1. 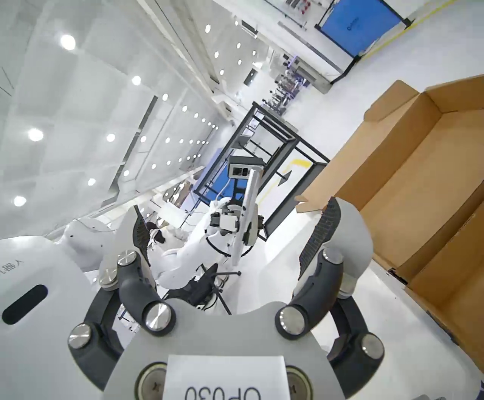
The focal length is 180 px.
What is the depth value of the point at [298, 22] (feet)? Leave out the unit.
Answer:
10.3
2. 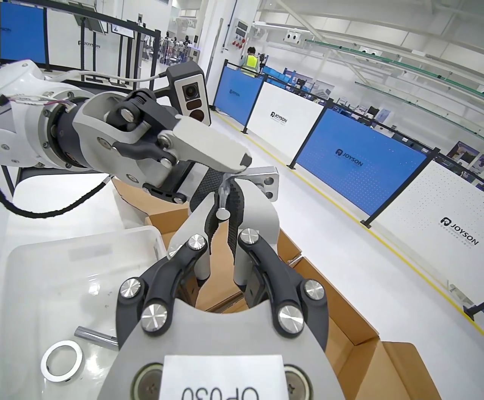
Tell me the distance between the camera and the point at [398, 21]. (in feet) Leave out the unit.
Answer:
9.8
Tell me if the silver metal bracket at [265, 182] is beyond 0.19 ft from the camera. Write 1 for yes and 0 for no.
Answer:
1
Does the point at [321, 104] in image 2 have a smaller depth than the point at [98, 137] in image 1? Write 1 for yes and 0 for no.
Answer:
1
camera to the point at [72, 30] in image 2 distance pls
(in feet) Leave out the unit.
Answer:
8.4
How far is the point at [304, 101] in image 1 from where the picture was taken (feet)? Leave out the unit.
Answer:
14.2
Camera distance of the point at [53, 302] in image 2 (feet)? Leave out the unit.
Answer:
0.9
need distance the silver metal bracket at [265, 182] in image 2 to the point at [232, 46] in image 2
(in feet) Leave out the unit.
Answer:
17.6
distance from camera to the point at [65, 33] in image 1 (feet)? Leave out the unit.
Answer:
7.0
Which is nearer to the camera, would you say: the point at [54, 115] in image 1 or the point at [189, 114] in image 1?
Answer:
point at [54, 115] in image 1
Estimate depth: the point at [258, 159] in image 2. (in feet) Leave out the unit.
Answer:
8.5
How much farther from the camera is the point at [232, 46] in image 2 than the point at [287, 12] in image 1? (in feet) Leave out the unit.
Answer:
3.5
